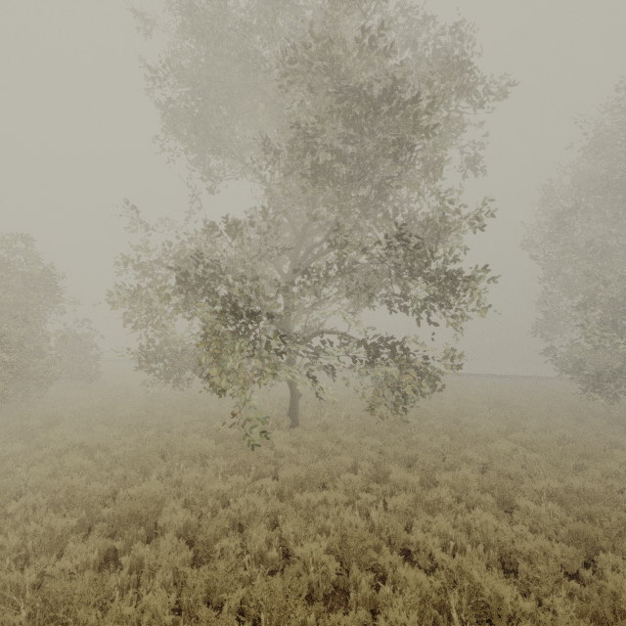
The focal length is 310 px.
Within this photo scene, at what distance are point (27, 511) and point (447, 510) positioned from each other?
796 centimetres

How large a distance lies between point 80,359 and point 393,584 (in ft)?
66.2

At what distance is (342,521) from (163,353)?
407 inches

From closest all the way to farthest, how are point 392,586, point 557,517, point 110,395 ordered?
point 392,586 < point 557,517 < point 110,395

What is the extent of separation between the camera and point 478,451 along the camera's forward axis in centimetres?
1010

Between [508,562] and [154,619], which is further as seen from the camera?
[508,562]

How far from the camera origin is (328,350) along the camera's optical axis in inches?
392

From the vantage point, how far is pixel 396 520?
590cm

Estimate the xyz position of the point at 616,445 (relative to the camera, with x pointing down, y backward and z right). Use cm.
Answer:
(481, -1137, 1103)

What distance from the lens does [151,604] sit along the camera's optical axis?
370 centimetres

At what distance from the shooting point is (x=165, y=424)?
11.4m

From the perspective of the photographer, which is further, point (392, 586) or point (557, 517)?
point (557, 517)

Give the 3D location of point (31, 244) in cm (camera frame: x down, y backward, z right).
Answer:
(-313, -1422, -1277)

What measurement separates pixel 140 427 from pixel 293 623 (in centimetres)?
1017

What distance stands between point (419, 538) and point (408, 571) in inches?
37.6

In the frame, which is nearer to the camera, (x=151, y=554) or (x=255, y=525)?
(x=151, y=554)

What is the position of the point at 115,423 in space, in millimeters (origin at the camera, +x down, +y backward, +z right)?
(3763, -10703, -6740)

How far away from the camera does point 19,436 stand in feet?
31.0

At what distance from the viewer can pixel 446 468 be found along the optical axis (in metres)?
8.61

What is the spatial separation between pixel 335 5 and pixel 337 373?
81.3 ft

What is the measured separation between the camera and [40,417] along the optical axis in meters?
11.7

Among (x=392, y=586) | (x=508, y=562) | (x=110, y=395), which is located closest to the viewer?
(x=392, y=586)
